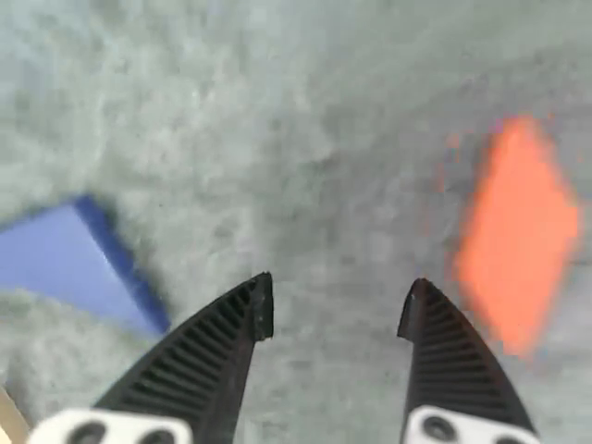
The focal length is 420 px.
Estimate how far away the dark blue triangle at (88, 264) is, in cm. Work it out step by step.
Real size ≈ 2.9 cm
Edge pixels: (75, 306), (105, 213)
Size in pixels = √((105 − 75)² + (306 − 213)²) = 98 px
Distance = focal length × real size ÷ size in pixels = 420 × 2.9 ÷ 98 = 12.4 cm
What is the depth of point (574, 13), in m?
0.11
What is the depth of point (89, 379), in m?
0.14
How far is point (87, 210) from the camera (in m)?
0.12
